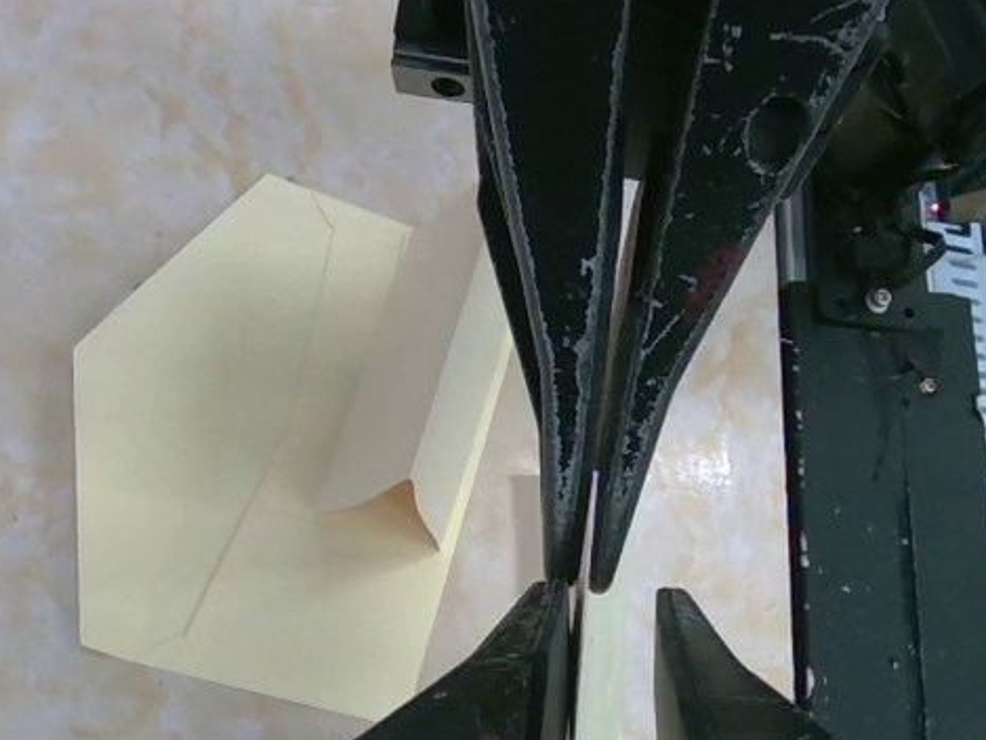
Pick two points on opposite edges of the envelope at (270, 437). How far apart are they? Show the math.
Physical size: about 21.9 cm
Edge pixels: (211, 679), (330, 197)
Size in pixels = sqrt((330 - 211)^2 + (679 - 197)^2) = 496 px
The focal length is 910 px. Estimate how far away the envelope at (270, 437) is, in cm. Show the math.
Depth = focal length * physical size / size in pixels = 910 * 21.9 / 496 = 40.2 cm
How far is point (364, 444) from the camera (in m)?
0.38
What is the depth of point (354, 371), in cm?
40.3
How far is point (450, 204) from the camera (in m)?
0.42
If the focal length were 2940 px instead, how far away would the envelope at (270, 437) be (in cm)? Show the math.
Depth = focal length * physical size / size in pixels = 2940 * 21.9 / 496 = 129.8 cm
